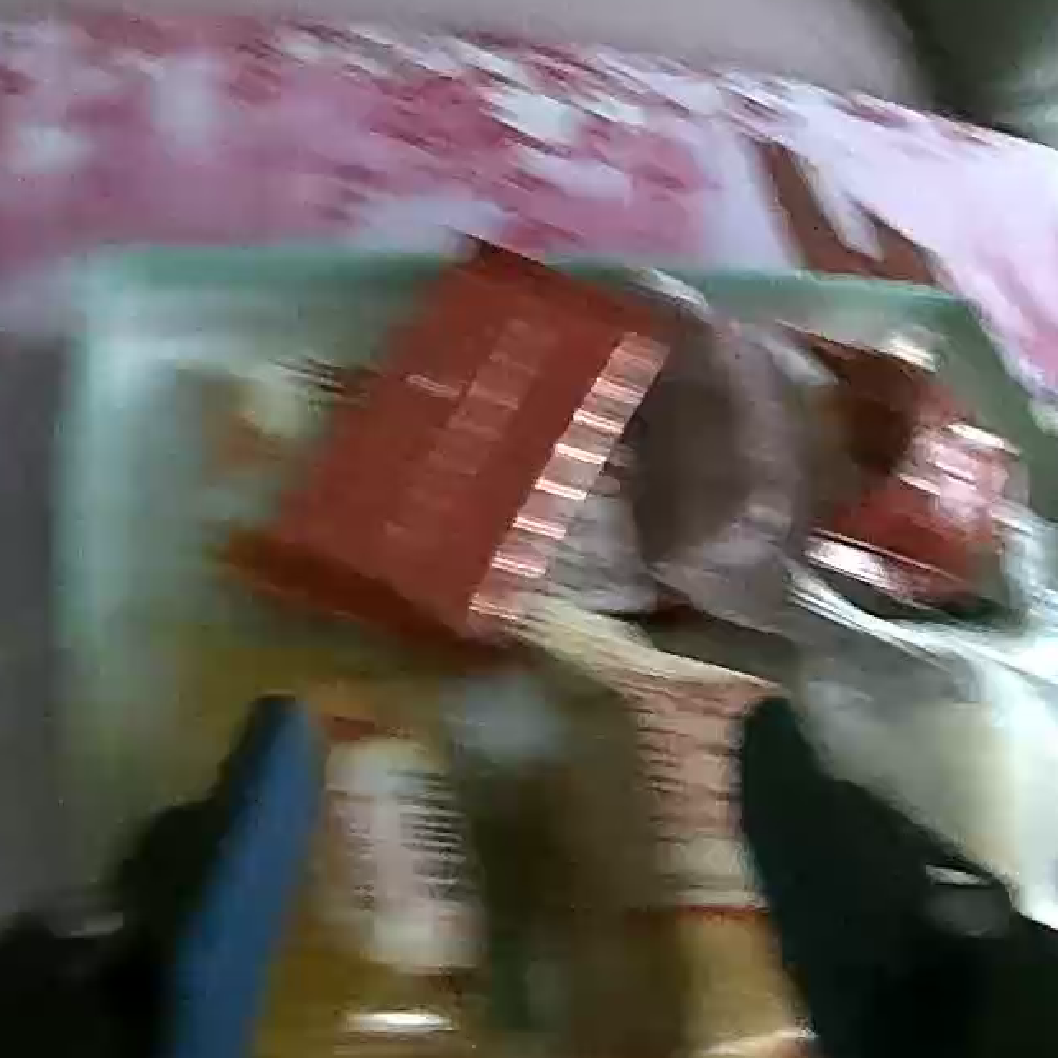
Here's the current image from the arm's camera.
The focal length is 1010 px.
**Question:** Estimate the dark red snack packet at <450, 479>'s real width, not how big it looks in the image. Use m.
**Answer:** About 0.059 meters across.

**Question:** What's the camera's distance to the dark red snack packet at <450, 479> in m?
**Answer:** 0.227 meters.

